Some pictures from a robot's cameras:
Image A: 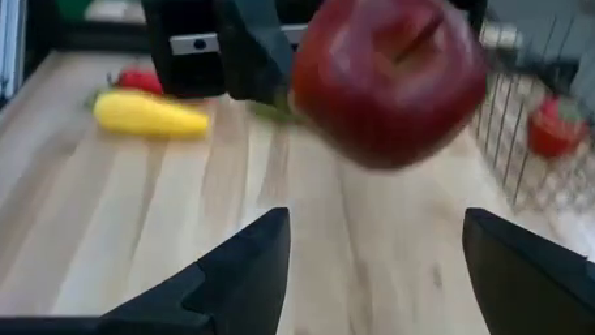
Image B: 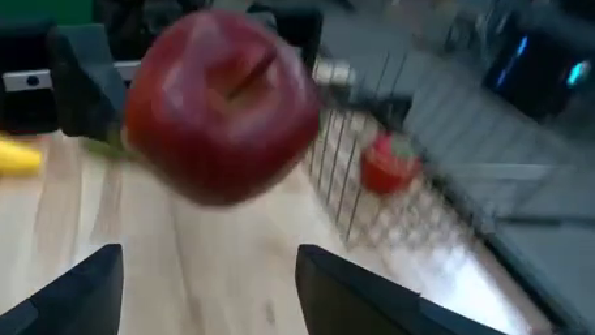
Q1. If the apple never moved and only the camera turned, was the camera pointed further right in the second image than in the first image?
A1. Yes.

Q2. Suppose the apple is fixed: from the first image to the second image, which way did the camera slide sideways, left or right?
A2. Right.

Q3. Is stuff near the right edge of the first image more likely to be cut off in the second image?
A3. No.

